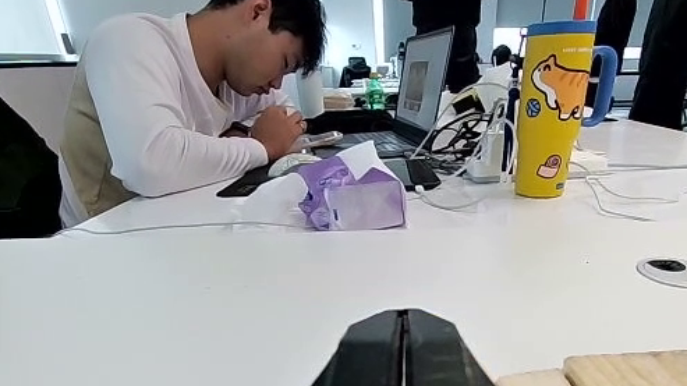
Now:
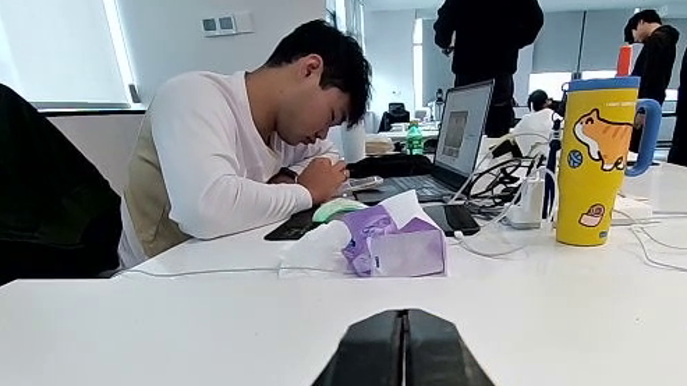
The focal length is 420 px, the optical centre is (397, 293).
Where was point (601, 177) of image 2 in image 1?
[558, 127]
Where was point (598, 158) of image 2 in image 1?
[555, 106]
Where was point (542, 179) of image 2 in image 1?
[502, 130]
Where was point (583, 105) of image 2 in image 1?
[540, 50]
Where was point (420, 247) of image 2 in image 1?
[379, 199]
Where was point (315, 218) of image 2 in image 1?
[270, 173]
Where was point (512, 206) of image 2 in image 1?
[472, 160]
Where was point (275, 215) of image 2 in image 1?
[227, 171]
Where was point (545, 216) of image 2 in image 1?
[504, 169]
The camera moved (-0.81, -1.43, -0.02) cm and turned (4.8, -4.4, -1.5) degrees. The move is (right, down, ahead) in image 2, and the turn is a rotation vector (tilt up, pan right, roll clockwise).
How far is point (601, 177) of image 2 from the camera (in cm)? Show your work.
Match in image 1: (558, 127)
Lens distortion: small
With the camera's turn undone = (558, 127) rotated by (-4.8, 4.4, 1.5) degrees = (595, 166)
Disparity in y = 166 − 177 = -11 px
Pixels from centre = 166 − 293 = -127 px
Depth = (focal length × move down − pixels from centre × move ahead) / disparity = (420 × (-1.43) − (-127) × (-0.02)) / (-11) = (-600.6 − 2.54) / (-11) = -603.14 / (-11) = 54.8 cm
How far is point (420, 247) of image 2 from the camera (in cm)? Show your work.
Match in image 1: (379, 199)
Lens distortion: small
With the camera's turn undone = (379, 199) rotated by (-4.8, 4.4, 1.5) degrees = (413, 235)
Disparity in y = 235 − 247 = -12 px
Pixels from centre = 235 − 293 = -58 px
Depth = (focal length × move down − pixels from centre × move ahead) / disparity = (420 × (-1.43) − (-58) × (-0.02)) / (-12) = (-600.6 − 1.16) / (-12) = -601.76 / (-12) = 50.1 cm
